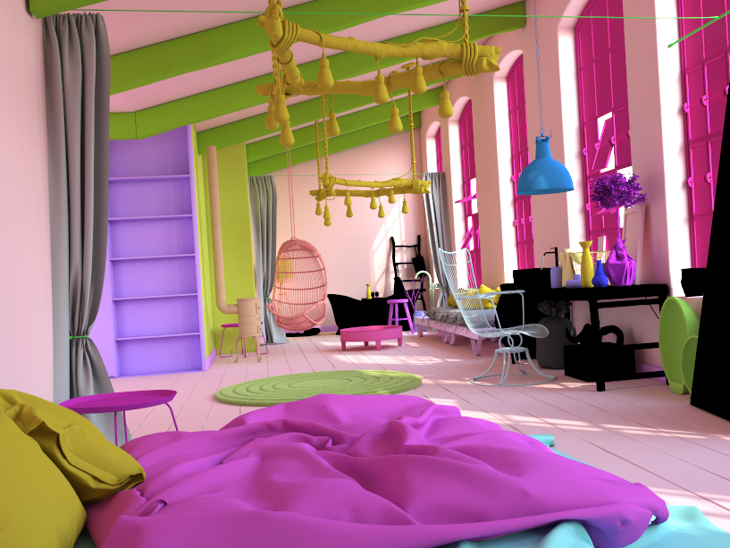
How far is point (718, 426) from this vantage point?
461cm

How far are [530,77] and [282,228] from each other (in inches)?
274

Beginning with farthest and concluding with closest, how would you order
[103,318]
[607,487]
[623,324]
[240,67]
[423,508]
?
[103,318] > [240,67] > [623,324] > [607,487] > [423,508]

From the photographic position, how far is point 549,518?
2.28 metres

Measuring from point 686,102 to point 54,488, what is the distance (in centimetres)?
569

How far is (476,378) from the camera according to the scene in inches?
288

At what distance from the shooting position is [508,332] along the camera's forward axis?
23.9 feet

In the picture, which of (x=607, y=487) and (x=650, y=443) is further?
(x=650, y=443)

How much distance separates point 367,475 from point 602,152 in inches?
239

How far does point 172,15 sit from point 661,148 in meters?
4.01

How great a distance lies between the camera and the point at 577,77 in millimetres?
8366

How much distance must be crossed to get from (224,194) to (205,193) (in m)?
0.28

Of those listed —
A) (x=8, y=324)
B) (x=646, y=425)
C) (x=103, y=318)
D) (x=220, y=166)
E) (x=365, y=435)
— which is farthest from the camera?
(x=220, y=166)

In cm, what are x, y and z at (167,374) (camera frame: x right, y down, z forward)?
(-233, 118, 946)

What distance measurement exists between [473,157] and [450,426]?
9.83 metres

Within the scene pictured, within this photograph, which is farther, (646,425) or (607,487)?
(646,425)

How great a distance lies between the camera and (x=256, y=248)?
1309 cm

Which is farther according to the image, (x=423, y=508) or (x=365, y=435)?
(x=365, y=435)

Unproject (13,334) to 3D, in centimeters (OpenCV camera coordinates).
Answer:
(-175, 30, 403)

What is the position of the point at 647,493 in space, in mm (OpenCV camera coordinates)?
(968, 754, 2673)

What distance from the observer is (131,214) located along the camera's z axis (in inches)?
380

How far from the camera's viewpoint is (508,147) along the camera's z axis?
10.7 metres

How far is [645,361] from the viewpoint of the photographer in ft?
22.3
